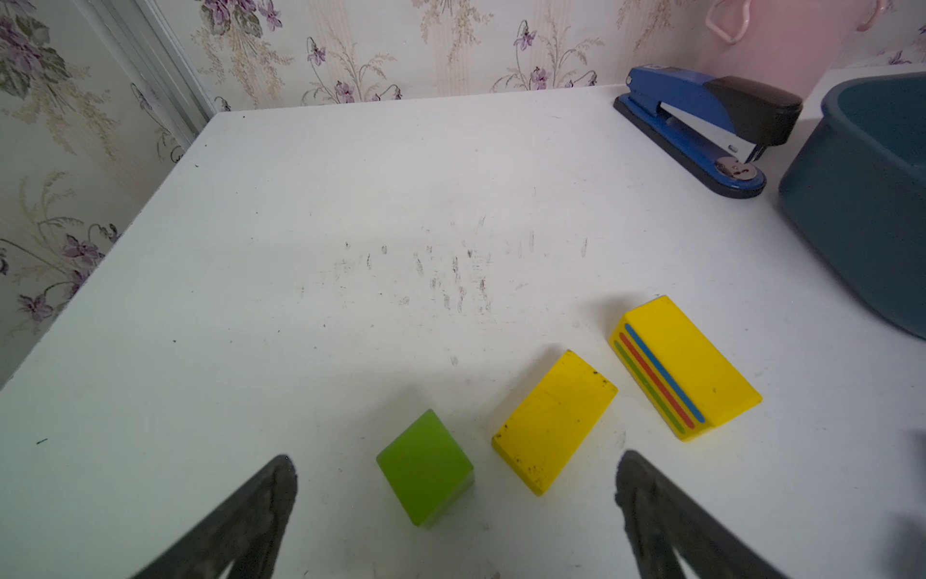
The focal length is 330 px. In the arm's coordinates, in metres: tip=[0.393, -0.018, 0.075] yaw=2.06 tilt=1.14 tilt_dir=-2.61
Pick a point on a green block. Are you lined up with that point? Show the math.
Green block: at (426, 465)
Going straight down, the gripper lands at: (470, 498)
Offset right in the image ~ -0.017 m
Offset up in the image ~ 0.009 m
Image right, in the arm's axes = (cos(yaw), sin(yaw)) = (cos(2.06), sin(2.06)) = (-0.470, 0.883)
Image up, in the arm's axes = (-sin(yaw), cos(yaw)) = (-0.883, -0.470)
Move = offset right * image right + offset up * image up = -0.017 * (-0.470, 0.883) + 0.009 * (-0.883, -0.470) = (0.000, -0.019) m
Goal = tip + move = (0.393, -0.018) + (0.000, -0.019) = (0.393, -0.037) m
Length of the move = sqrt(0.000**2 + (-0.019)**2) = 0.019 m
Lined up (within 0.02 m)? 0.019 < 0.02, so yes
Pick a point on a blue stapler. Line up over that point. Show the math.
Blue stapler: at (747, 107)
Going straight down, the gripper lands at: (470, 498)
Offset right in the image ~ 0.200 m
Offset up in the image ~ 0.207 m
Image right, in the arm's axes = (cos(yaw), sin(yaw)) = (cos(2.06), sin(2.06)) = (-0.470, 0.883)
Image up, in the arm's axes = (-sin(yaw), cos(yaw)) = (-0.883, -0.470)
Move = offset right * image right + offset up * image up = 0.200 * (-0.470, 0.883) + 0.207 * (-0.883, -0.470) = (-0.277, 0.079) m
Goal = tip + move = (0.393, -0.018) + (-0.277, 0.079) = (0.116, 0.061) m
Length of the move = sqrt((-0.277)**2 + 0.079**2) = 0.288 m
Lined up already (within 0.02 m)? 0.288 >= 0.02, so no
